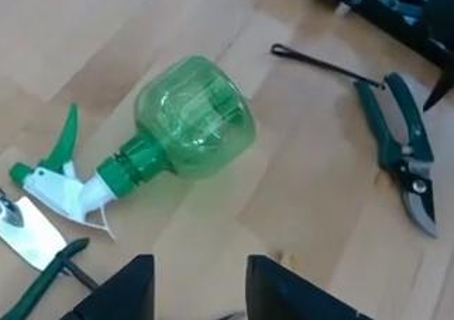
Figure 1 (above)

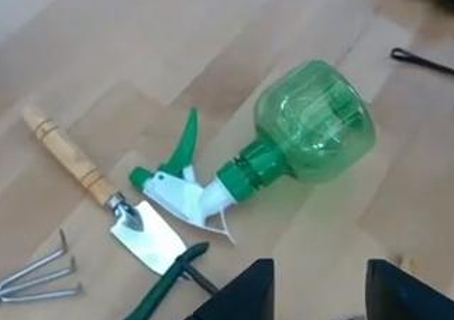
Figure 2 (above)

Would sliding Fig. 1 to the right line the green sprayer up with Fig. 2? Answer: Yes
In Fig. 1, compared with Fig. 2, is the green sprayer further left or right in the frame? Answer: Left
